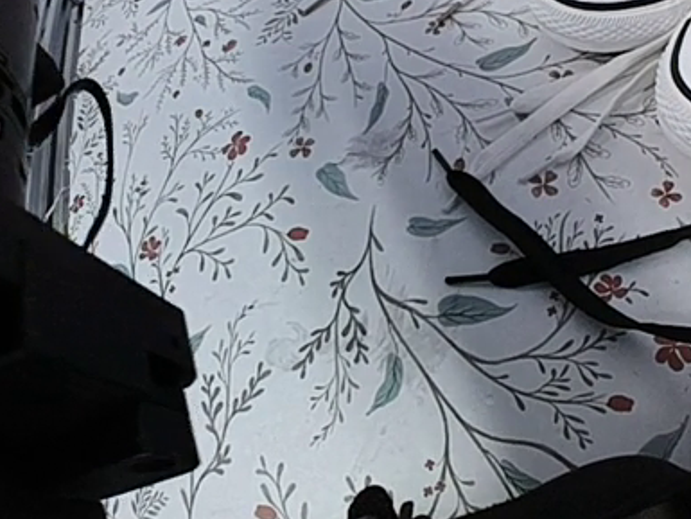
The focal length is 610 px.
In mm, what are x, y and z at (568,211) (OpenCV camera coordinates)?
(94, -20, 247)

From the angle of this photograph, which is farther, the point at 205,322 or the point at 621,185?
the point at 205,322

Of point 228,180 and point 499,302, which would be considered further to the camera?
point 228,180

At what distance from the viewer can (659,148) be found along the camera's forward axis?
24.1cm

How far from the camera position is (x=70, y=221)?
383 millimetres

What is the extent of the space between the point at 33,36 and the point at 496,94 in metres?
0.221

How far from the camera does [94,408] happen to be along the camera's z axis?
0.270 ft

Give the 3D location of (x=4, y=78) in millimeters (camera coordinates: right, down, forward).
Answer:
(-74, -38, 115)

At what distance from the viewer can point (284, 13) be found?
1.296 feet

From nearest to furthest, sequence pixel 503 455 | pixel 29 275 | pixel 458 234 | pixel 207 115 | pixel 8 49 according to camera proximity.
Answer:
pixel 29 275
pixel 8 49
pixel 503 455
pixel 458 234
pixel 207 115

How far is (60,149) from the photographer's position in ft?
1.415

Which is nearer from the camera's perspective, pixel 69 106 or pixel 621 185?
pixel 621 185

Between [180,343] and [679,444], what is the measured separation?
0.582 ft

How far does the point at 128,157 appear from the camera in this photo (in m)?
0.387

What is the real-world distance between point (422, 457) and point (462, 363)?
0.131 feet

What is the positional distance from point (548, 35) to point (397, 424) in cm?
19.6

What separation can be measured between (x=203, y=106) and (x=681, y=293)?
11.79 inches

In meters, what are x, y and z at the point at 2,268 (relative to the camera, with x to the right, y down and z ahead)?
(-0.040, 0.001, 0.063)

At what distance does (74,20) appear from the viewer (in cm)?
55.6

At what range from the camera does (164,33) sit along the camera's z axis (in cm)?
45.0

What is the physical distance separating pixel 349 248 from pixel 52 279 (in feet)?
0.699

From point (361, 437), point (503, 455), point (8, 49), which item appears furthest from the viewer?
point (361, 437)

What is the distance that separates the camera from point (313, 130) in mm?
328
